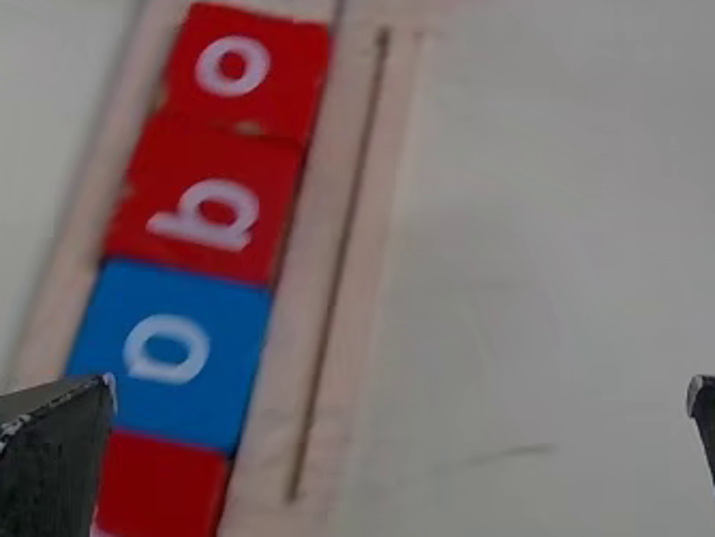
How much distance lies between the surface at (x=360, y=3) and the surface at (x=253, y=238), point to point?
Answer: around 6.8 centimetres
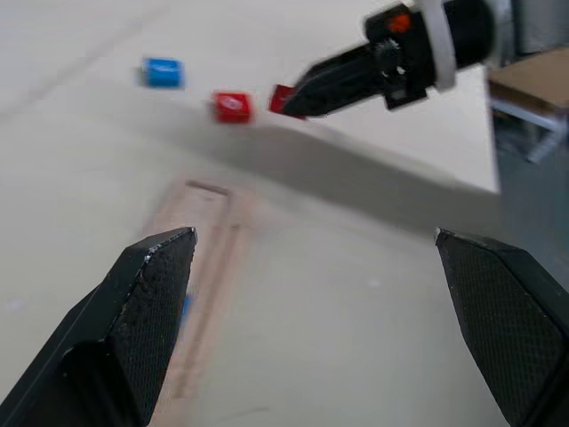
How much distance lies between the surface at (x=268, y=186) and the surface at (x=243, y=92), point to point?
Answer: around 11.4 centimetres
